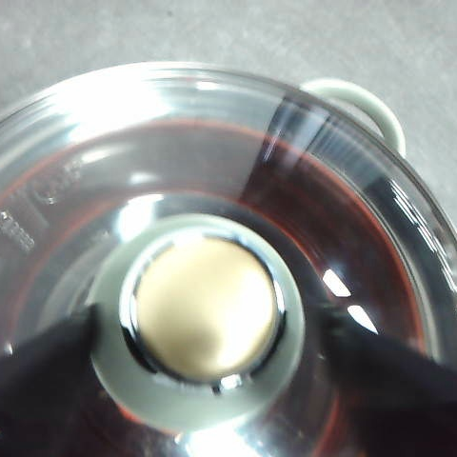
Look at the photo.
[INFO] fingertips to the knob seen at (202, 319) (mm): 12
